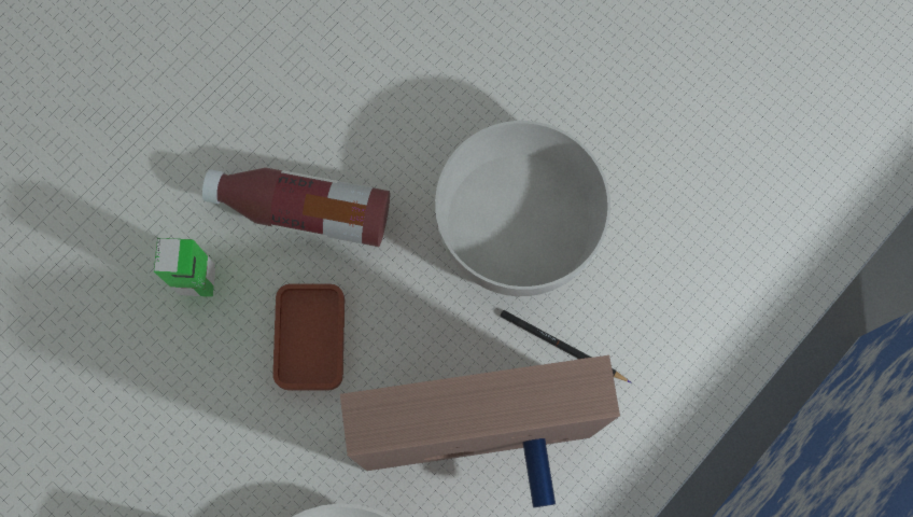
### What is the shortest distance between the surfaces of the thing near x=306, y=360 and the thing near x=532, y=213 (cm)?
~10.3 cm

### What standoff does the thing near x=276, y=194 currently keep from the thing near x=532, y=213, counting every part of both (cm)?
~4.6 cm

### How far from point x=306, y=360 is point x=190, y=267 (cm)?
~14.5 cm

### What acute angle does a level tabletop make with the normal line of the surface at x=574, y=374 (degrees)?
~90 deg

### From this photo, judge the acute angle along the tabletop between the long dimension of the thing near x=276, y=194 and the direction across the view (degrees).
~11 deg

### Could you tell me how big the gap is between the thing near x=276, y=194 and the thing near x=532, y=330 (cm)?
~12.8 cm

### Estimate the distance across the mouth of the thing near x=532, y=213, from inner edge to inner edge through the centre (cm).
~14.9 cm

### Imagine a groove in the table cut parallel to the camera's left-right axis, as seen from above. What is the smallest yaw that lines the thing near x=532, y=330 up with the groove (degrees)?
~29 deg

